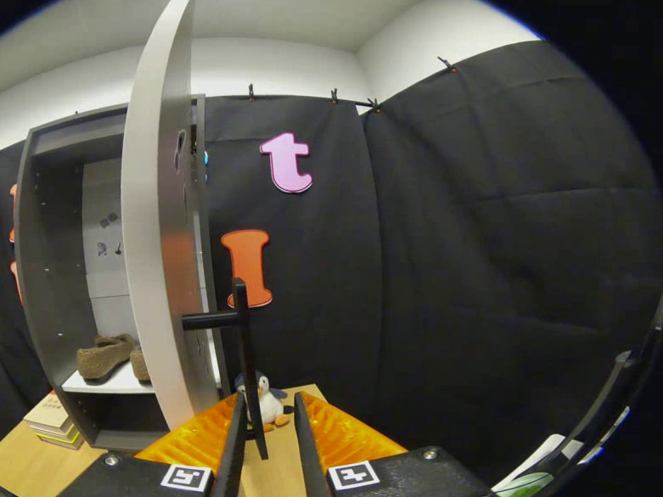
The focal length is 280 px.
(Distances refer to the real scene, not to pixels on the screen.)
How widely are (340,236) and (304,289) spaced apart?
271 millimetres

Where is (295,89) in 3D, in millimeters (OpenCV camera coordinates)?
(-108, -855, 1091)

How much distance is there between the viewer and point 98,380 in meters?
0.325

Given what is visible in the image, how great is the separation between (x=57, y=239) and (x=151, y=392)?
1.449ft

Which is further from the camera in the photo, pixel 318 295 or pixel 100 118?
pixel 318 295

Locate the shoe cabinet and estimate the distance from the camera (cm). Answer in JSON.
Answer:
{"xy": [54, 279], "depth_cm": 36.0}

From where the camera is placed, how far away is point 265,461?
0.456 meters

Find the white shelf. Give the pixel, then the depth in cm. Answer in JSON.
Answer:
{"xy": [114, 385], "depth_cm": 32.7}

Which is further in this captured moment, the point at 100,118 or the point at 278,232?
the point at 278,232

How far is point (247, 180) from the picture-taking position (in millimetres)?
941

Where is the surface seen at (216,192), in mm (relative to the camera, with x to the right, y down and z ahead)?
(-388, -236, 892)

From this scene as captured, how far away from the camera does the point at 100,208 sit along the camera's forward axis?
545 millimetres

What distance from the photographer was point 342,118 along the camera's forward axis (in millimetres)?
1121

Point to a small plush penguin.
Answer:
(272,402)

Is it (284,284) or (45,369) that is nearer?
(45,369)

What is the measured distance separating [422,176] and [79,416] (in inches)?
52.92

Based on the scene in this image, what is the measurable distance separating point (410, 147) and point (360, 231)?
457mm

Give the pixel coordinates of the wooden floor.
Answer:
(29, 467)

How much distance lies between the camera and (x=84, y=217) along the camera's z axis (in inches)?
20.51

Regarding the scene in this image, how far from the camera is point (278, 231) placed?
974 mm

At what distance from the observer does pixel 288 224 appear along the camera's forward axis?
99.0 cm
